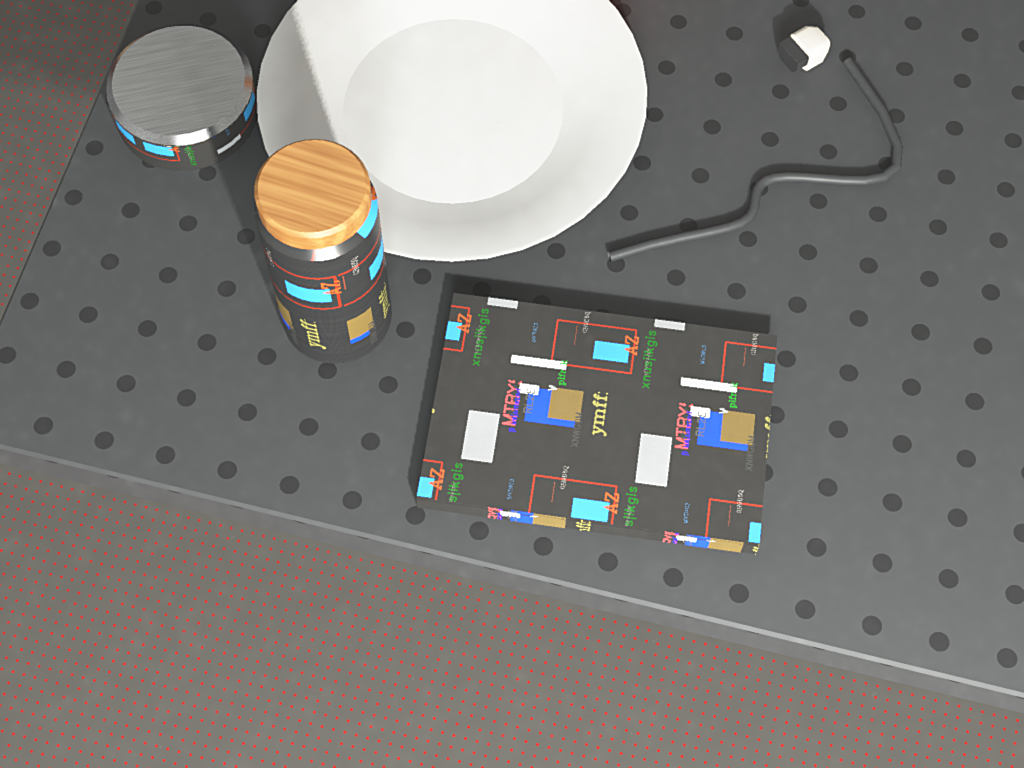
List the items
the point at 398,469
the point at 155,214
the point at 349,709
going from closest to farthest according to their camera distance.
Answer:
the point at 398,469 → the point at 155,214 → the point at 349,709

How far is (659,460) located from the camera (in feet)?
2.900

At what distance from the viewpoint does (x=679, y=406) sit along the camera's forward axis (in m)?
0.897

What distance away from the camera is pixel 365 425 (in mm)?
906

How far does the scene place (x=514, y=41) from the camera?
3.310 ft

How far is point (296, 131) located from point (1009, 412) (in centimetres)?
43.7

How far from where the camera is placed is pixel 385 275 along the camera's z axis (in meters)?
0.880

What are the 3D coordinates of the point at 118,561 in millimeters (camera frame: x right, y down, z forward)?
(-373, 168, 1563)

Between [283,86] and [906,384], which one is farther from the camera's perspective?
[283,86]

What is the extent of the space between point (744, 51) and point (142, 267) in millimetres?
386

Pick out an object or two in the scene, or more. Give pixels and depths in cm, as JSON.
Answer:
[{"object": "can", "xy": [183, 97], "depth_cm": 95.3}, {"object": "plug", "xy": [804, 49], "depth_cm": 99.2}]

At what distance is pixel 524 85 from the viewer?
39.19 inches

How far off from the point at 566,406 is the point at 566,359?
2.8cm

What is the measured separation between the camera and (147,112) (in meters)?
0.949

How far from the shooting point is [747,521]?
34.23 inches

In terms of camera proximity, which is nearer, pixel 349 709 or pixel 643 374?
pixel 643 374

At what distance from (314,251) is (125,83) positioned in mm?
225

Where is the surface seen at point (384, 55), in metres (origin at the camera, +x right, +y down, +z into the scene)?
(-0.078, -0.200, 1.004)
